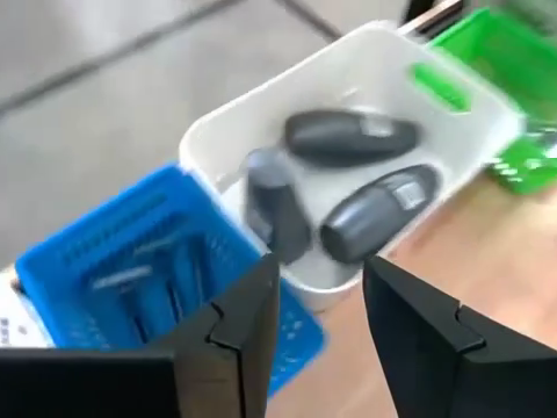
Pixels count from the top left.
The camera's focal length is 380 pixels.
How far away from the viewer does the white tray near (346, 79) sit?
about 31.3 centimetres
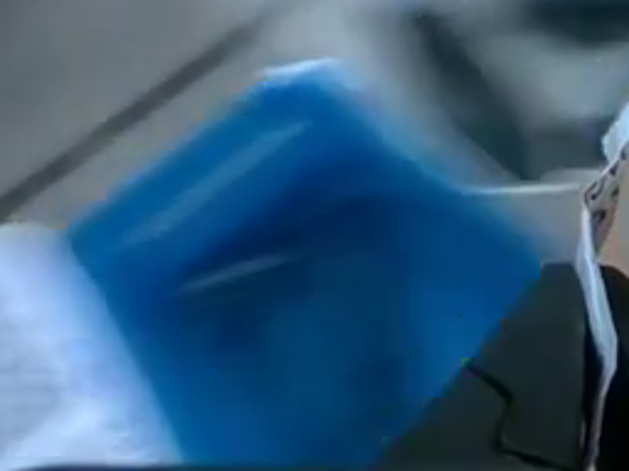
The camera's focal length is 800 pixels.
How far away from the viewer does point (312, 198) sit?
about 33.5 centimetres
